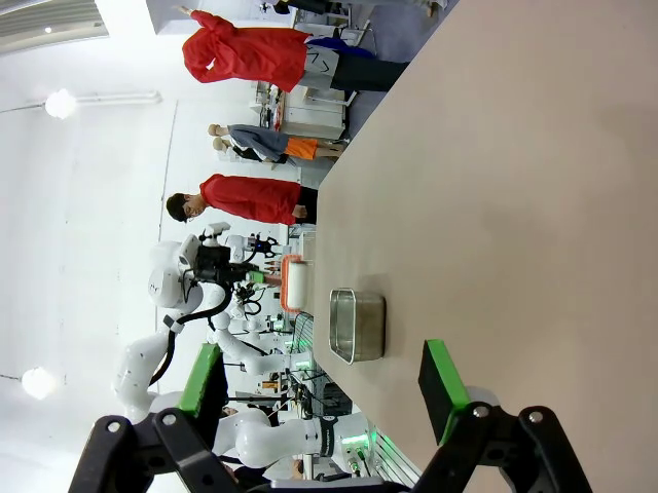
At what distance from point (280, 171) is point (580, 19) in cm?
471.2

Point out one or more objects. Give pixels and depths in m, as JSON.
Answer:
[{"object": "table", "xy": [514, 153], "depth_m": 0.305}]

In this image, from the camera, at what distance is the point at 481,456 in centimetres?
8.9

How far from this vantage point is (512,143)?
30.8cm

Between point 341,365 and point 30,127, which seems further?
point 30,127

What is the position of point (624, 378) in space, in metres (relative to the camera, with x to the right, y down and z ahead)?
(0.189, 0.080, 0.176)

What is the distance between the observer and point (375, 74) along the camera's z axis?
2.071m

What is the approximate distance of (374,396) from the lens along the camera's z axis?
2.067 feet

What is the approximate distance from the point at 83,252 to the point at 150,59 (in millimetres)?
2615

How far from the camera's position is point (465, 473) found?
7.4 centimetres

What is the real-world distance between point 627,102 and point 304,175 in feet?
14.377

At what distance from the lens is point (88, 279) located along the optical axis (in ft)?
12.951

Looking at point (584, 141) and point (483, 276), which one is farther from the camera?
point (483, 276)

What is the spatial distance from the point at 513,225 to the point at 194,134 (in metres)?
5.190

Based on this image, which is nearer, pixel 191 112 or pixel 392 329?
pixel 392 329

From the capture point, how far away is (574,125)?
23.1 cm

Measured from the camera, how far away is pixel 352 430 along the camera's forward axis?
1.015m

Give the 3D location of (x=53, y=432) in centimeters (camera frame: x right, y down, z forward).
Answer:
(-356.7, 231.8, 344.6)
